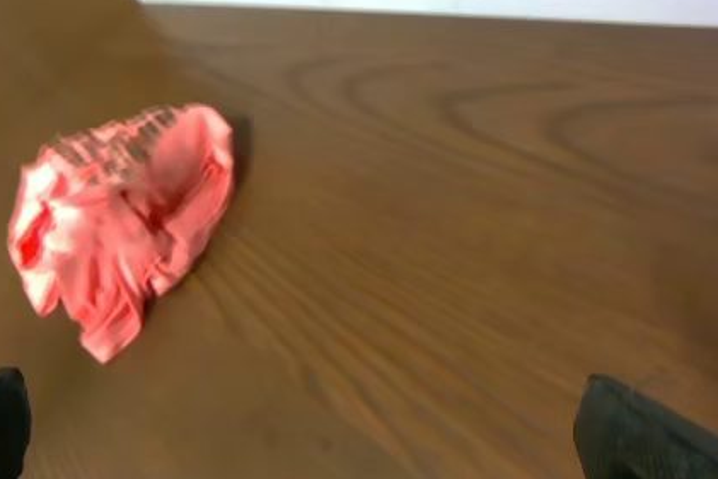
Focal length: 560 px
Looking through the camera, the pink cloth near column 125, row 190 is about 50.5 centimetres away.
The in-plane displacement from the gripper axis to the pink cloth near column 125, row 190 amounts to 16.6 centimetres left and 11.8 centimetres down.
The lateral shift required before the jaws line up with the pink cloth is 16.6 centimetres left.
